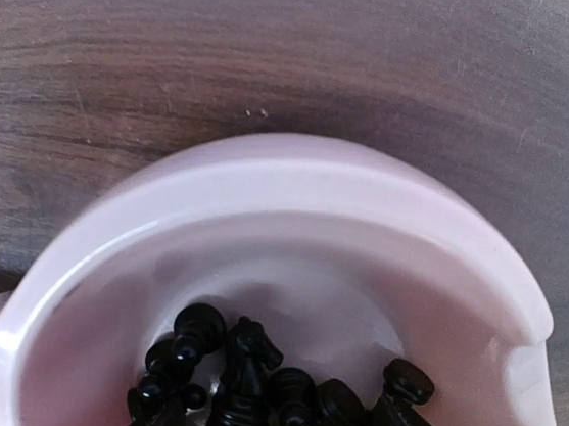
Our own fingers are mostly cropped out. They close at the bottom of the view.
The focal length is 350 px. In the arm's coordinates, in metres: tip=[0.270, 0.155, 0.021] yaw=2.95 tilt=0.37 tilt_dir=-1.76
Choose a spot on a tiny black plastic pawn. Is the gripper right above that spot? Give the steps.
Tiny black plastic pawn: at (407, 383)
Where the gripper would land: (278, 418)
Error right in the picture ≈ 0.037 m
Error up in the picture ≈ 0.010 m
Picture right, in the arm's axes = (cos(yaw), sin(yaw)) = (cos(2.95), sin(2.95)) = (-0.982, 0.190)
Picture up, in the arm's axes = (-sin(yaw), cos(yaw)) = (-0.190, -0.982)
Move = error right × picture right + error up × picture up = 0.037 × (-0.982, 0.190) + 0.010 × (-0.190, -0.982) = (-0.038, -0.003) m
Goal = tip + move = (0.270, 0.155) + (-0.038, -0.003) = (0.232, 0.152) m
Distance to move = √((-0.038)² + (-0.003)²) = 0.038 m
Lined up (within 0.02 m)? 0.038 ≥ 0.02, so no
